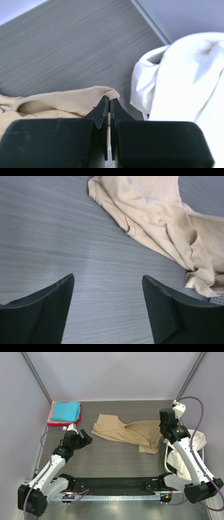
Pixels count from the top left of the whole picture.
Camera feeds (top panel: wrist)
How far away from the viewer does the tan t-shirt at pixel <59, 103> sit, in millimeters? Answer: 328 mm
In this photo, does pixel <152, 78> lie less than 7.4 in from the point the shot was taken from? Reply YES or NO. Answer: NO
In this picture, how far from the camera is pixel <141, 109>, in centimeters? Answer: 30.7 cm
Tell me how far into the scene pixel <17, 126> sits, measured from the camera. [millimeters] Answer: 34 mm
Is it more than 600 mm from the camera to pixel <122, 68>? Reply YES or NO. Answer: NO
